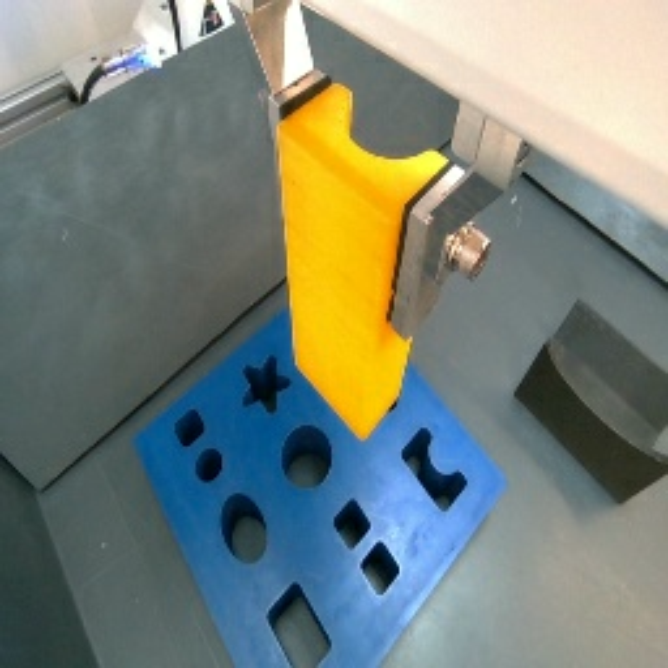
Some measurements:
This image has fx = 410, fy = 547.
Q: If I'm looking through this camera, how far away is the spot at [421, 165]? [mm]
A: 118 millimeters.
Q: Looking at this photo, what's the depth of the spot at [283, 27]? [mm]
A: 122 millimeters.
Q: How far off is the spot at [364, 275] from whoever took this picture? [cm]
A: 12.8 centimeters.
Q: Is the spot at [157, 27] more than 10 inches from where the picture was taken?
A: Yes.
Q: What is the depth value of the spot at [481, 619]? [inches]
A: 13.2 inches.
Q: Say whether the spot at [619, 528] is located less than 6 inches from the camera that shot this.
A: No.
